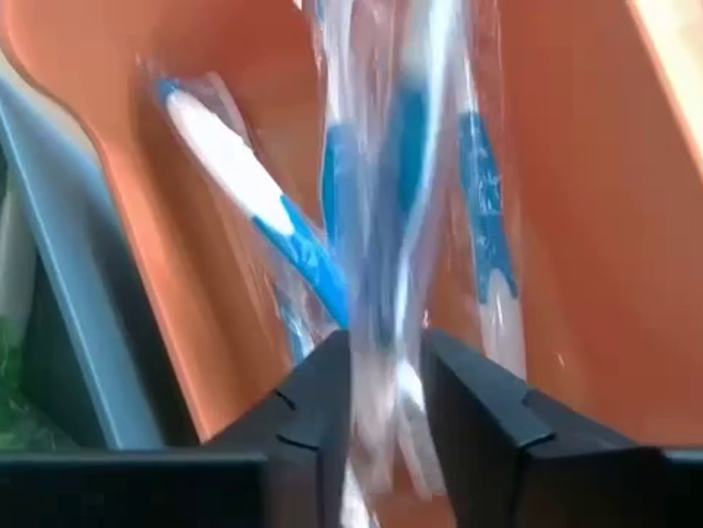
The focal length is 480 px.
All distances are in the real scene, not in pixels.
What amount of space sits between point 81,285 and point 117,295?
1.8 cm

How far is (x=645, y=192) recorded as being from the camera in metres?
0.121

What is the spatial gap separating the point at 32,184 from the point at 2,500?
0.298 feet

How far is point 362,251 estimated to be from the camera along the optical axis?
0.117 metres

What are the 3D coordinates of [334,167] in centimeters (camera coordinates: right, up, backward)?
(-0.4, 2.5, -12.2)

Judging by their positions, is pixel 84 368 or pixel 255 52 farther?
pixel 255 52

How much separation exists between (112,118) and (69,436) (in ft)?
0.363

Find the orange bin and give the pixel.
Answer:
(573,220)

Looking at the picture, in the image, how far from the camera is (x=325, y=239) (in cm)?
12.8

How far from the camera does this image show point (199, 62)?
0.158 metres

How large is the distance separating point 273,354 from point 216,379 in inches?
1.33

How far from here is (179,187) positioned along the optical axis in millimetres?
164

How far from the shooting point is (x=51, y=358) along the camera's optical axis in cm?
16.7

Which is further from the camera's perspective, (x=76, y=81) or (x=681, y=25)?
(x=681, y=25)

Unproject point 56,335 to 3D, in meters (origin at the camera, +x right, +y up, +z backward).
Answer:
(-0.108, -0.026, -0.169)

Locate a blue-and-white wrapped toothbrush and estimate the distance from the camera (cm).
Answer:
[375, 191], 11.3 cm

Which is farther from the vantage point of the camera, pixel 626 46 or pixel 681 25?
pixel 681 25

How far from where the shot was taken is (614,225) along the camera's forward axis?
134mm

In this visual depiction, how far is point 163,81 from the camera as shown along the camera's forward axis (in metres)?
0.148
